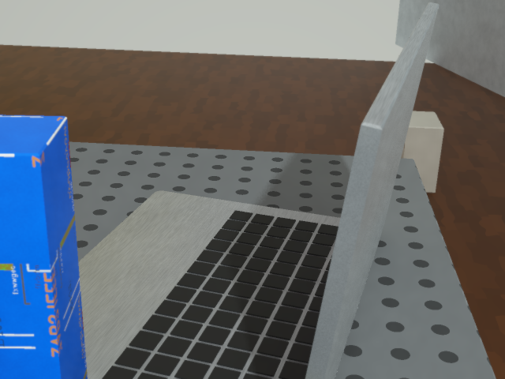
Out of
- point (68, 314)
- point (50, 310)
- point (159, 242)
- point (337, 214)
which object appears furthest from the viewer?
point (337, 214)

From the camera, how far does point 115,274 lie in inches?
20.54

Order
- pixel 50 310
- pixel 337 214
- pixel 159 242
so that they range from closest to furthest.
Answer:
pixel 50 310, pixel 159 242, pixel 337 214

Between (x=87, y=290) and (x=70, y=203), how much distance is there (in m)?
0.206

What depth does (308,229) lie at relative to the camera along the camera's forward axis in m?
0.595

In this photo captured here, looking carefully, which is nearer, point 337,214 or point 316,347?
point 316,347

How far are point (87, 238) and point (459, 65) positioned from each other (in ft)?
13.794

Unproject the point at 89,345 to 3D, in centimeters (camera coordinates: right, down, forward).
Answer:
(-10.0, 9.5, 44.3)

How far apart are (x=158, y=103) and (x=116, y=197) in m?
3.138

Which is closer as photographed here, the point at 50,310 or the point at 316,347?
the point at 50,310

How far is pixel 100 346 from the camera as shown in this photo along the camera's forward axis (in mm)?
442

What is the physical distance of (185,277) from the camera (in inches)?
20.41

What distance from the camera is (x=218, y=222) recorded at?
1.983 ft

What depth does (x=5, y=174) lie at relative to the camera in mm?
260

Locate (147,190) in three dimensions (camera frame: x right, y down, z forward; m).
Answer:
(-0.100, 0.001, 0.690)

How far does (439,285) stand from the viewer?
0.543 m

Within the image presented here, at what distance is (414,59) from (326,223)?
0.835ft

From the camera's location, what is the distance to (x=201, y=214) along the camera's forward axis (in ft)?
2.026

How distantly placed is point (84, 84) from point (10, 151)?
3.932 metres

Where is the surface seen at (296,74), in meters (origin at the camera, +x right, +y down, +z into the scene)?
(0.265, -0.696, 4.391)

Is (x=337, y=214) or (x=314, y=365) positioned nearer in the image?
(x=314, y=365)

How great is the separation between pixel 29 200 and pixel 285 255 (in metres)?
0.310

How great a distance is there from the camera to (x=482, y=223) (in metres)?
2.550
